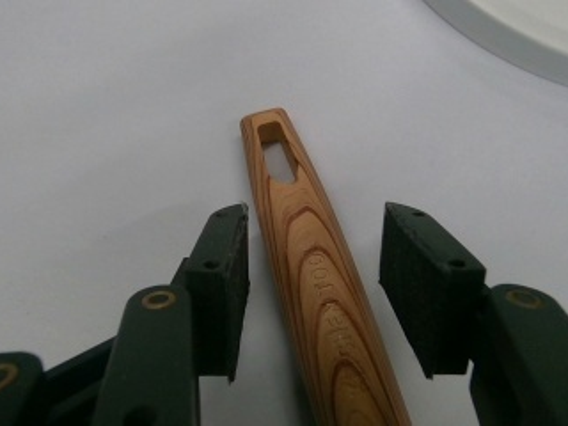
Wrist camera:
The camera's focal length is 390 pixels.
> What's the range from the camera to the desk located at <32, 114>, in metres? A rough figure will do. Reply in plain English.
The camera sees the desk located at <32, 114> at a depth of 0.13 m.
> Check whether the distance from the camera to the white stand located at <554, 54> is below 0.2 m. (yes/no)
yes
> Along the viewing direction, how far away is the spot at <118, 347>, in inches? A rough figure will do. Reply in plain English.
The range from the camera to the spot at <118, 347> is 2 in.
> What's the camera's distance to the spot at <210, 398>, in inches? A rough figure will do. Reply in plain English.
The estimated depth of the spot at <210, 398> from the camera is 4 in.
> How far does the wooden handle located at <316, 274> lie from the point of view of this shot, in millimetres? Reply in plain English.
In this image, the depth of the wooden handle located at <316, 274> is roughly 95 mm.
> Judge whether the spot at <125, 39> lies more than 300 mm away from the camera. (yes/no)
no
